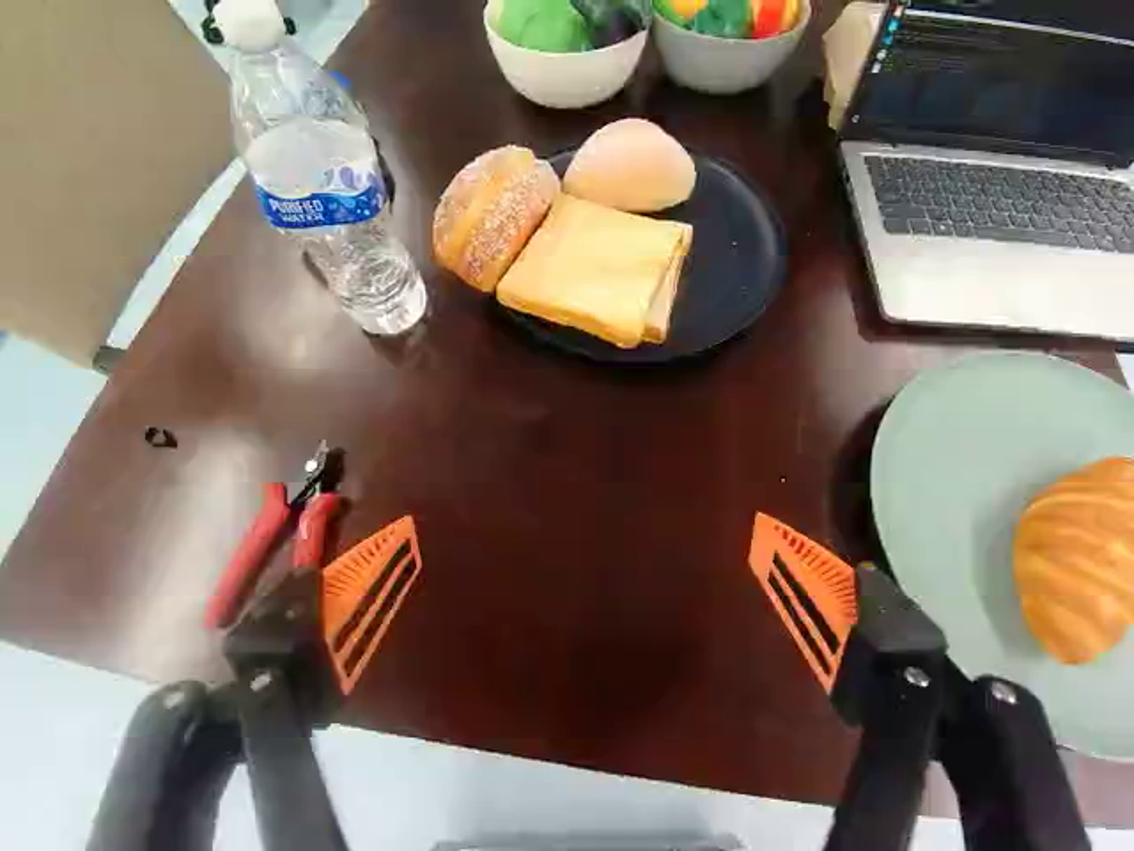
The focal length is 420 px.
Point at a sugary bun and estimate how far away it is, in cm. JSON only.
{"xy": [491, 215], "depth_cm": 28.7}
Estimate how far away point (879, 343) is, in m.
0.32
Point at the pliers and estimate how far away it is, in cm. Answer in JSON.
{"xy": [263, 546], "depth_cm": 25.6}
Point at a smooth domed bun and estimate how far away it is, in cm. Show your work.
Pixel: (629, 167)
Opposite edges: (569, 165), (693, 165)
Size in pixels = 693 - 569 = 124 px
Real size ≈ 10.4 cm
Depth = focal length × real size / size in pixels = 420 × 10.4 / 124 = 35.2 cm
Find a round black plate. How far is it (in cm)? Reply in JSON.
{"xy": [736, 268], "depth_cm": 34.3}
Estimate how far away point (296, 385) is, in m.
0.31
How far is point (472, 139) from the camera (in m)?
0.42
